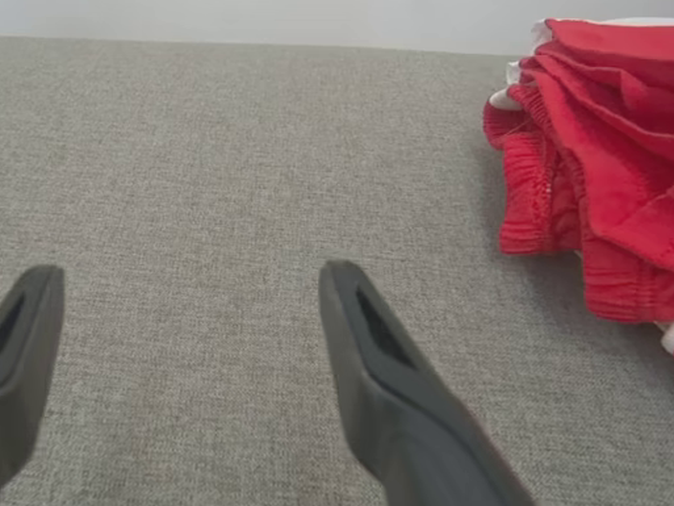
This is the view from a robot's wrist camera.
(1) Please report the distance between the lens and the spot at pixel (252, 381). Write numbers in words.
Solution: eighteen centimetres
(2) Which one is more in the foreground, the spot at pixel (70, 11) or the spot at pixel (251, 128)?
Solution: the spot at pixel (251, 128)
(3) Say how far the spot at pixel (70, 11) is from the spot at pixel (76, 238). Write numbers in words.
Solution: forty-two centimetres
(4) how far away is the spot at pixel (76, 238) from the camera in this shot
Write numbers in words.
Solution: twenty-two centimetres
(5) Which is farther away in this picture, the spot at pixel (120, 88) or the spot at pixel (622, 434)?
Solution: the spot at pixel (120, 88)
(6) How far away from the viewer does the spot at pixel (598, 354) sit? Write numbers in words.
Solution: twenty-one centimetres
